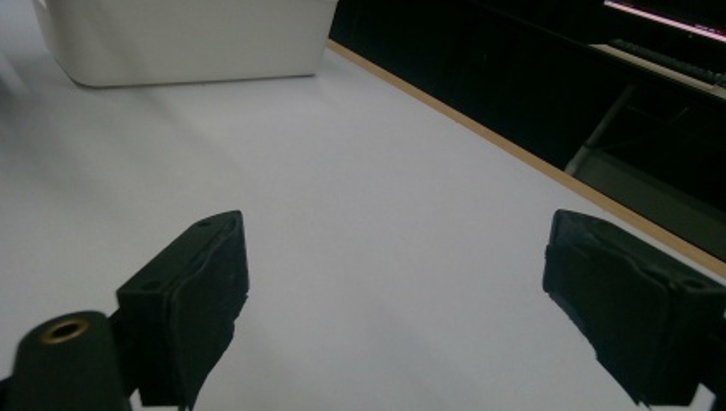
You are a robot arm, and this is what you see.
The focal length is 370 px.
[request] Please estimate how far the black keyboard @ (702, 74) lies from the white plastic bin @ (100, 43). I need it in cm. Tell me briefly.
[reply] Roughly 154.2 centimetres in a straight line.
